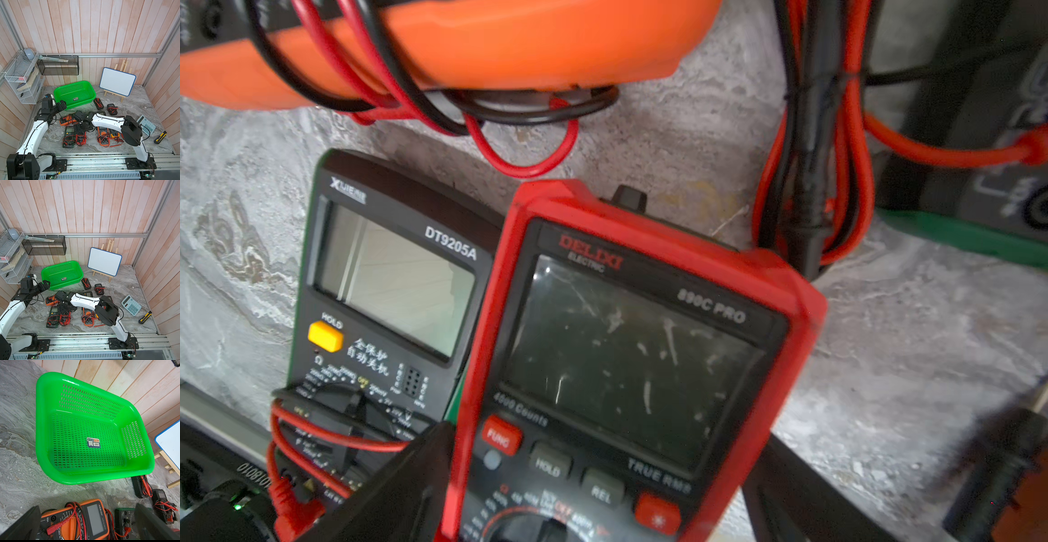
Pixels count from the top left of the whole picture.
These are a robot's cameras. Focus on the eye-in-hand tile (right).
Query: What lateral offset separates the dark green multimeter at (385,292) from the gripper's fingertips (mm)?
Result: 79 millimeters left
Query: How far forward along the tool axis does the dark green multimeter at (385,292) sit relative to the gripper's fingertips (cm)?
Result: 3.4 centimeters
